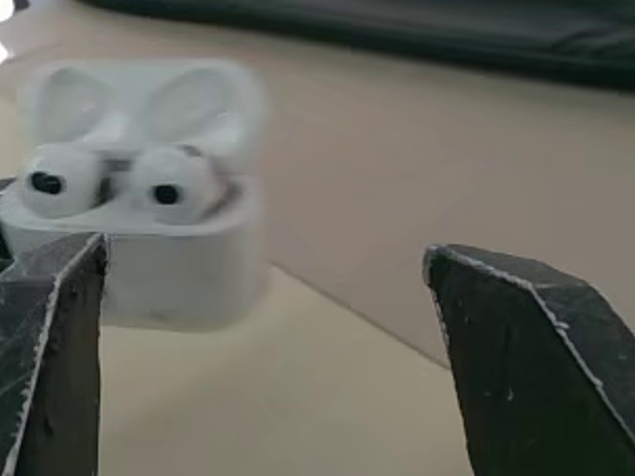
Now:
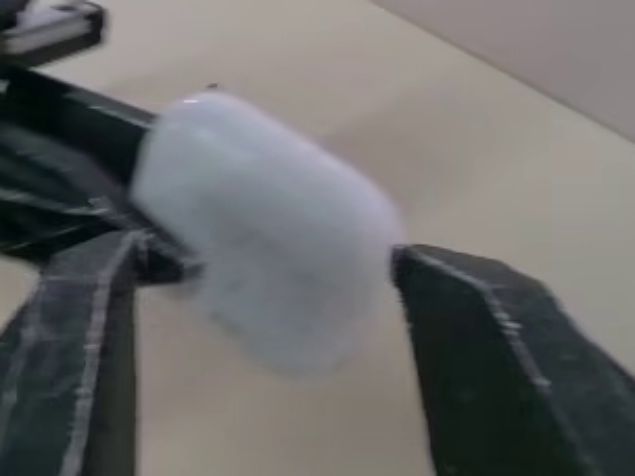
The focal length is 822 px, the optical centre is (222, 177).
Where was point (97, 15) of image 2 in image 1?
moved
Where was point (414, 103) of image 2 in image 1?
[282, 420]
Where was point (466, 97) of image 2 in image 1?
[340, 411]
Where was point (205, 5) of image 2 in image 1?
hidden
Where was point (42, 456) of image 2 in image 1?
on the gripper
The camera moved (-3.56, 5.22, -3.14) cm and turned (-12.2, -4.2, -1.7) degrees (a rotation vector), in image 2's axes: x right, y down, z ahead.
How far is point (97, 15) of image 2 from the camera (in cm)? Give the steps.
Same point in image 1: it moved, so can't triangulate
Depth by eye ≈ 22.1 cm
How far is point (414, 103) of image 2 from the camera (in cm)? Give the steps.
Same point in image 1: (282, 420)
Lens distortion: small
Without the rotation = (282, 420) rotated by (12.2, 4.2, 1.7) degrees = (335, 242)
Parallax in y = 242 - 103 = 139 px
Pixels from centre = 242 - 177 = 65 px
Depth = (focal length * move down - pixels from centre * move ahead) / parallax = (822 * 5.22 - 65 * (-3.14)) / 139 = (4290.84 - (-204.1)) / 139 = 4494.94 / 139 = 32.3 cm
